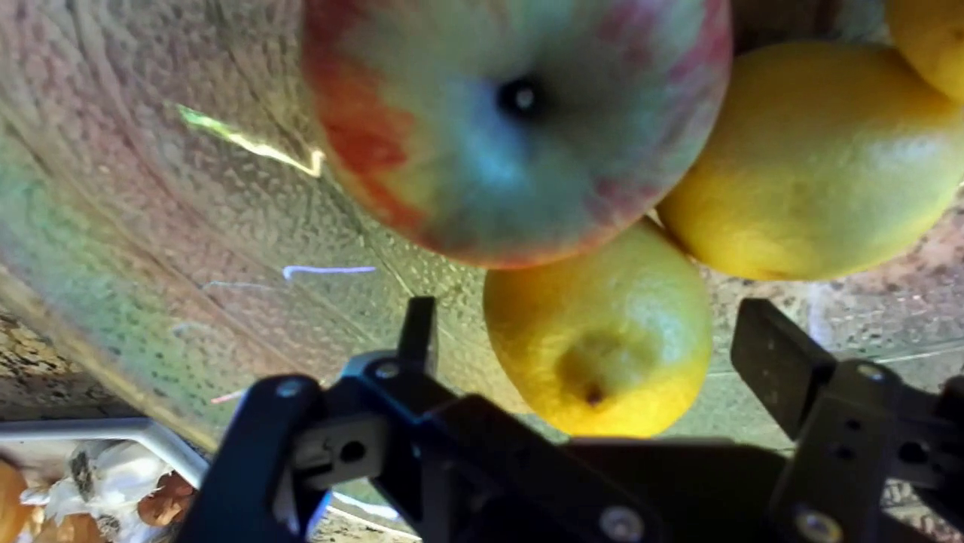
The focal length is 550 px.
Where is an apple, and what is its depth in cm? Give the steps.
Pixel: (517, 111)
Opposite edges: (322, 134), (708, 134)
Span in pixels = 708 − 322 = 386 px
Real span ≈ 7.1 cm
Depth = focal length × real span / span in pixels = 550 × 7.1 / 386 = 10.1 cm
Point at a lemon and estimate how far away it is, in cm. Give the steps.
Pixel: (597, 317)
Opposite edges: (507, 373), (709, 307)
Span in pixels = √((709 − 507)² + (373 − 307)²) = 213 px
Real span ≈ 5.4 cm
Depth = focal length × real span / span in pixels = 550 × 5.4 / 213 = 13.9 cm
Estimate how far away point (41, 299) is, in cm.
11.1
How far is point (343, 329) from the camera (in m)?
0.167
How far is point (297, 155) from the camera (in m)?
0.145
